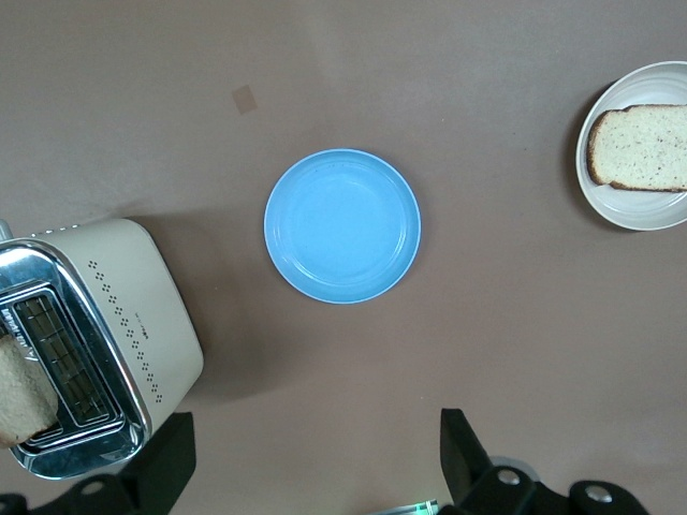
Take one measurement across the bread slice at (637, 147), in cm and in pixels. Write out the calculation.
True size ≈ 10.1 cm
Endpoints: (637, 105), (637, 189)
Size in the image = 189 - 105 = 84 px
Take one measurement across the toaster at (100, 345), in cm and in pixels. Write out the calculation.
True size ≈ 26.2 cm
Endpoints: (90, 224), (112, 467)
Size in the image = √((112 - 90)² + (467 - 224)²) = 244 px
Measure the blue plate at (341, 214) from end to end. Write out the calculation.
True size ≈ 19.9 cm
Endpoints: (264, 226), (420, 226)
Size in the image = 420 - 264 = 156 px
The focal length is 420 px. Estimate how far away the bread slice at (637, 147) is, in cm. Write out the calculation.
Distance = focal length · true size / size in the image = 420 · 10.1 / 84 = 50.5 cm
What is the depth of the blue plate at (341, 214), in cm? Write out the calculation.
Distance = focal length · true size / size in the image = 420 · 19.9 / 156 = 53.6 cm
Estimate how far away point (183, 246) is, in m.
0.558
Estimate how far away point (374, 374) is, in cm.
59.9
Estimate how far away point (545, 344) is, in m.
0.586
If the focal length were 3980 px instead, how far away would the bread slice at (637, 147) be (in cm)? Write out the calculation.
Distance = focal length · true size / size in the image = 3980 · 10.1 / 84 = 478.5 cm
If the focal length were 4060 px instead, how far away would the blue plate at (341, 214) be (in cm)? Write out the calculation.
Distance = focal length · true size / size in the image = 4060 · 19.9 / 156 = 517.9 cm
